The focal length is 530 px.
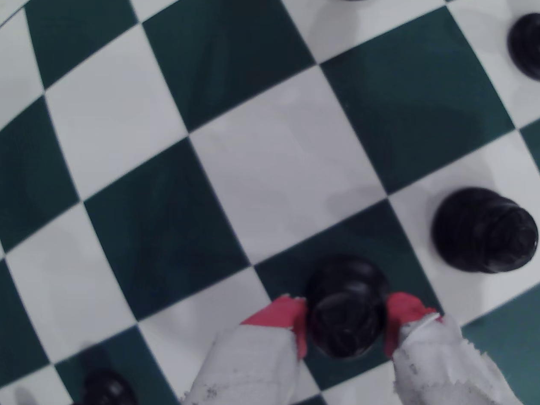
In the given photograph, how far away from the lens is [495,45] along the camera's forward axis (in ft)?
0.391

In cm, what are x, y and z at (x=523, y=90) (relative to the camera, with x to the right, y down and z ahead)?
(6.2, -2.8, 11.8)

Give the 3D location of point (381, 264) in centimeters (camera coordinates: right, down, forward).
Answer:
(2.7, 1.5, 12.5)

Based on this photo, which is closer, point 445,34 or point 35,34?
point 445,34

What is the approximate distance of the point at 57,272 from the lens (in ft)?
0.464

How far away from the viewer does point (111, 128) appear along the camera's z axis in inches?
5.43

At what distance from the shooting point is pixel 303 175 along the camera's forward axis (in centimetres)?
12.8

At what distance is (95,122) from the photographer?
0.456 ft

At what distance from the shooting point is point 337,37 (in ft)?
0.416

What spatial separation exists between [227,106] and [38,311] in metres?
0.085

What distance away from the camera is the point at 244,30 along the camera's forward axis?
0.131 meters

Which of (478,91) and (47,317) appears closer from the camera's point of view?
(478,91)

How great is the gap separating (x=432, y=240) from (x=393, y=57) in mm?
46

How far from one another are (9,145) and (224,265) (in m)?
0.081

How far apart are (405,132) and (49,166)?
0.100 meters

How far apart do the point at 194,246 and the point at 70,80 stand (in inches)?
2.46

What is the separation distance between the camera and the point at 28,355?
14.4 cm

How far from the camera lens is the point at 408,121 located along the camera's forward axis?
124 millimetres

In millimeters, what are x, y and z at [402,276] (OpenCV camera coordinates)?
(32, 18, 124)

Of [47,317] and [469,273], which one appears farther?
[47,317]

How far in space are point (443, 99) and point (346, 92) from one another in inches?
0.94
